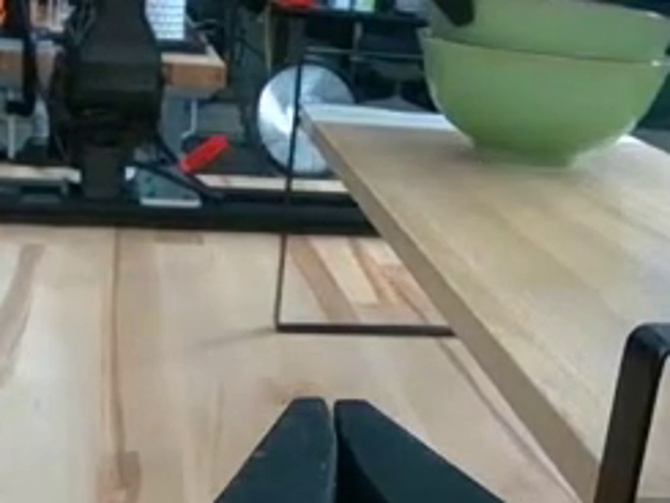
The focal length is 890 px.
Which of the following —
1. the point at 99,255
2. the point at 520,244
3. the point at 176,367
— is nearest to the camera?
the point at 520,244

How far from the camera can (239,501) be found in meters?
0.076

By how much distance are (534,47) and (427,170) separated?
0.246 ft

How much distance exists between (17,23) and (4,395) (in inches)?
53.23

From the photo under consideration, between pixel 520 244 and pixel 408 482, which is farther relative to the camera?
pixel 520 244

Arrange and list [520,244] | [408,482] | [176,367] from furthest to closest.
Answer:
1. [176,367]
2. [520,244]
3. [408,482]

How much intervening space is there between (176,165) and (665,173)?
451 millimetres

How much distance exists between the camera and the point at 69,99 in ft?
2.257

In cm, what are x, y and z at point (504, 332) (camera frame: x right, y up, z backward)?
(4.3, -2.1, -23.4)

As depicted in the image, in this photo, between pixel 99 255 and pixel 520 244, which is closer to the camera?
pixel 520 244

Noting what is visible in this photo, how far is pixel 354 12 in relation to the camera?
3366 millimetres

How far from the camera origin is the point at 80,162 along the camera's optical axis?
0.728m

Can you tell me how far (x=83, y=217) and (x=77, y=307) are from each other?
167 millimetres

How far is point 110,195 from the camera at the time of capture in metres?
0.740

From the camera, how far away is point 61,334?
1.749ft

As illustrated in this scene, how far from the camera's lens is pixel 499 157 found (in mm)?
454

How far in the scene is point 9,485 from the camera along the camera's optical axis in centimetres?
38.5

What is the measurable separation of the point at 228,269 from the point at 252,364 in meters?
0.157

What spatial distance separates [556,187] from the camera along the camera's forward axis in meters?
0.408

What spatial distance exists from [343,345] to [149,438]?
17.1cm

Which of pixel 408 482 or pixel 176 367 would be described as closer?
pixel 408 482

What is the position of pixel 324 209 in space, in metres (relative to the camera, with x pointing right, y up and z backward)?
(-0.012, 0.036, -0.783)

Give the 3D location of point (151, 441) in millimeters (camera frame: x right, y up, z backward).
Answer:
(-93, -95, -436)
